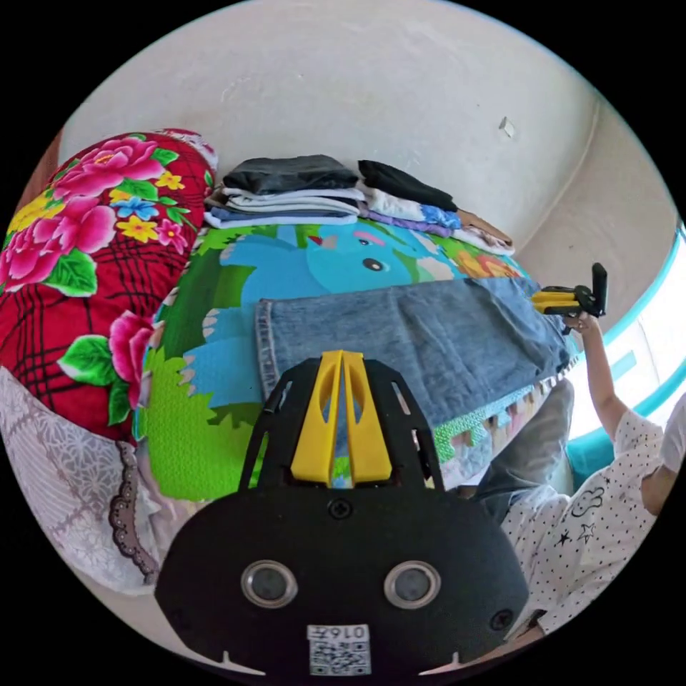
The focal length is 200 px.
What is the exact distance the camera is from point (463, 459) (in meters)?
0.311

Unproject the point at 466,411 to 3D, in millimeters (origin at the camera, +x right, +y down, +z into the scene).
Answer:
(221, 115, 318)

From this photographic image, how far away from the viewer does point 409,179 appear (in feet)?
2.266

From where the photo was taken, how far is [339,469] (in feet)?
0.758

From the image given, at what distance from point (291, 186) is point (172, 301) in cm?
41.0

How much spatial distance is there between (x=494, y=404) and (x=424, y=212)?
0.710m

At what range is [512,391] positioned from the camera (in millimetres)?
370

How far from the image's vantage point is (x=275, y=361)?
0.906ft

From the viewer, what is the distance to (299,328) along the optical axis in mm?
313

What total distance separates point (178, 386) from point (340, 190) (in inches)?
25.53

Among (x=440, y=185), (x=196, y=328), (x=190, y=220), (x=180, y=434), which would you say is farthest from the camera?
(x=440, y=185)

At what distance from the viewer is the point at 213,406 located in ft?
0.730

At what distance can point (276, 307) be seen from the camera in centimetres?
31.4

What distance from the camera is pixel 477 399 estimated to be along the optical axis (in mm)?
335

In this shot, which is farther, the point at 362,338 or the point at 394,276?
the point at 394,276

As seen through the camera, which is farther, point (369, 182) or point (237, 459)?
point (369, 182)

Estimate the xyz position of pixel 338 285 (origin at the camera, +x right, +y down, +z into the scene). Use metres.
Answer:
(-0.015, -0.134, 0.414)

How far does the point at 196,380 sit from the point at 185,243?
0.311 meters

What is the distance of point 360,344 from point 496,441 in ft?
1.239

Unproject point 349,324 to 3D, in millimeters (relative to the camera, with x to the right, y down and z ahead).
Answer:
(7, -42, 343)

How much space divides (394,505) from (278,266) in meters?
0.455

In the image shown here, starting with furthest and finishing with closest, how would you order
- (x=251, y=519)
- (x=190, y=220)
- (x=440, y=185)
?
(x=440, y=185) → (x=190, y=220) → (x=251, y=519)

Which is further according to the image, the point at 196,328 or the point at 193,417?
the point at 196,328
